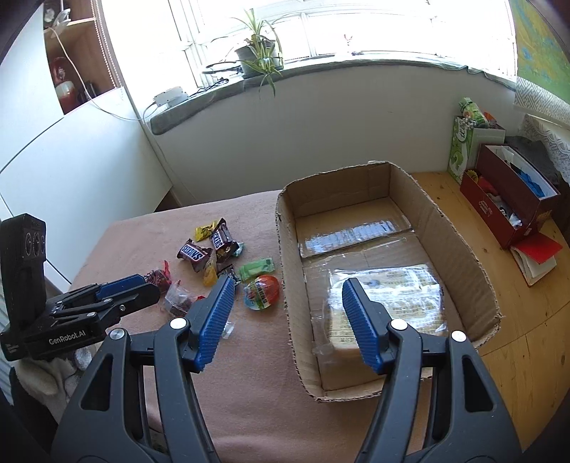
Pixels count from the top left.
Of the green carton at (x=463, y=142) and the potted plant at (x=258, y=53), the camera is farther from the green carton.
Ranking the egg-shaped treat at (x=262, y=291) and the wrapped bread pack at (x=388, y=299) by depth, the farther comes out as the egg-shaped treat.
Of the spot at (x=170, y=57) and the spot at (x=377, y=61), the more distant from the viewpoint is the spot at (x=170, y=57).
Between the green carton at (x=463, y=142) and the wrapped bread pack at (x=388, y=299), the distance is seven hundred thirty-seven millimetres.
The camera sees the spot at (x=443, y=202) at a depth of five hundred ninety-nine millimetres.
